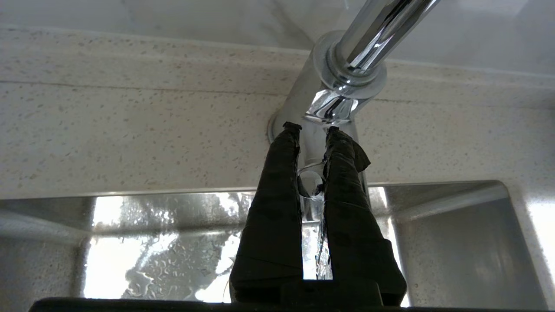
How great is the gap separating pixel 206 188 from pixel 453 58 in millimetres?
254

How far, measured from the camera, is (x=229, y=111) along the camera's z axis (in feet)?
0.81

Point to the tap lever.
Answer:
[310, 183]

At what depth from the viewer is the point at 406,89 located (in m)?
0.28

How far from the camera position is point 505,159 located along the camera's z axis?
0.29 meters

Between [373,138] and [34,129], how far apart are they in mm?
282

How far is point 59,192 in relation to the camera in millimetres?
205

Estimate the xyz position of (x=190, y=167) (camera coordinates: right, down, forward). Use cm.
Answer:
(-7.2, 0.5, 23.0)

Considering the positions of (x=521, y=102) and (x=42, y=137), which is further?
(x=521, y=102)

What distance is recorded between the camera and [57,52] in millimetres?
213

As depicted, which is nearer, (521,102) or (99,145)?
(99,145)

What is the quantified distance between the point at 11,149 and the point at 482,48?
1.293ft

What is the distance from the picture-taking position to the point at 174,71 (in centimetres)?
23.5

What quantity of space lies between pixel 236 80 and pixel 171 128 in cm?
6.9

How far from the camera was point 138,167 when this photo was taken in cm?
22.2

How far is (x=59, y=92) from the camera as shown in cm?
22.2

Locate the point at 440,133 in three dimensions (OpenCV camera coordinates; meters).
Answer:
(0.163, -0.028, 0.282)

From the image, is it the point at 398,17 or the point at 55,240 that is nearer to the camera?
the point at 398,17
